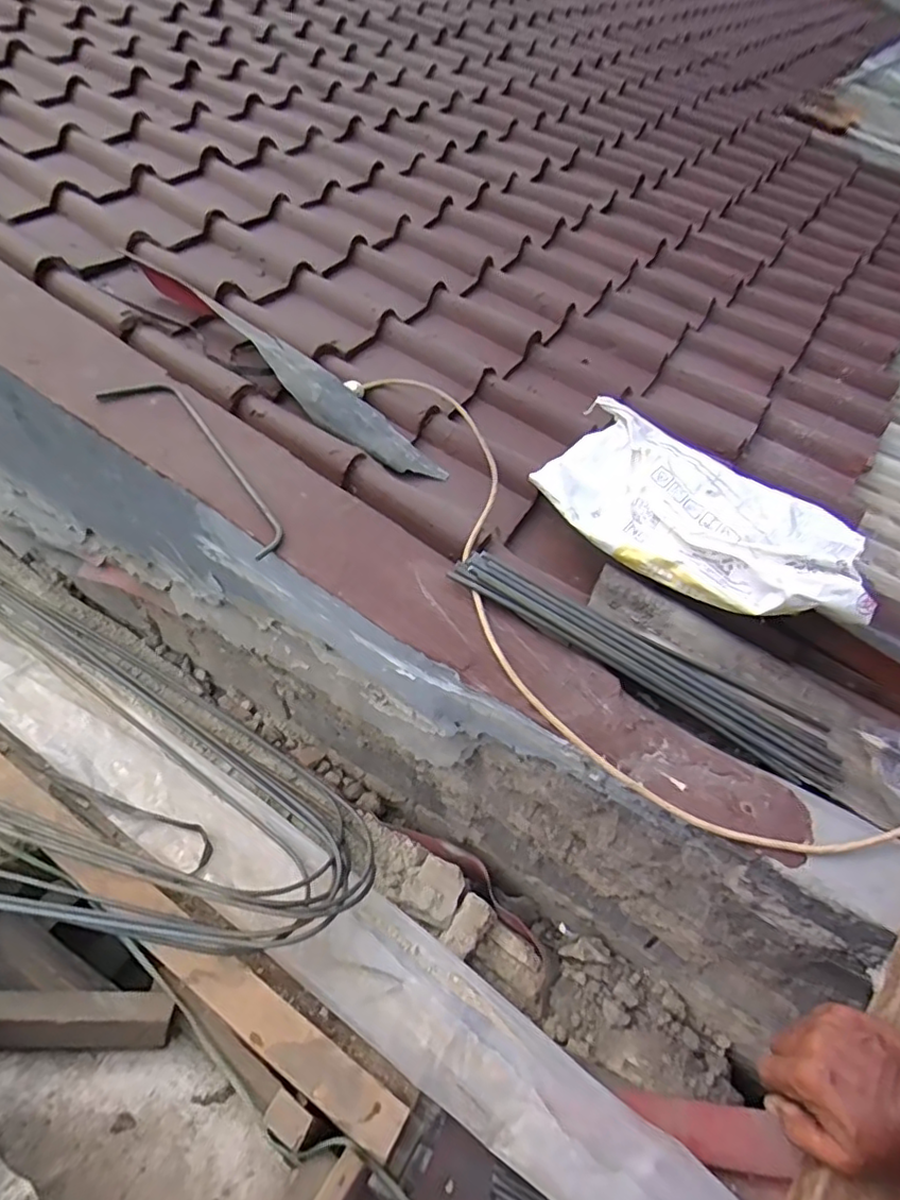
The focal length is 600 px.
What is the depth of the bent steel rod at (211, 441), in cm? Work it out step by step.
Opposite edges: (125, 387), (283, 543)
True size ≈ 29.2 cm
Size in the image = √((283 − 125)² + (543 − 387)²) = 222 px
Depth = focal length × true size ÷ size in the image = 600 × 29.2 ÷ 222 = 78.9 cm
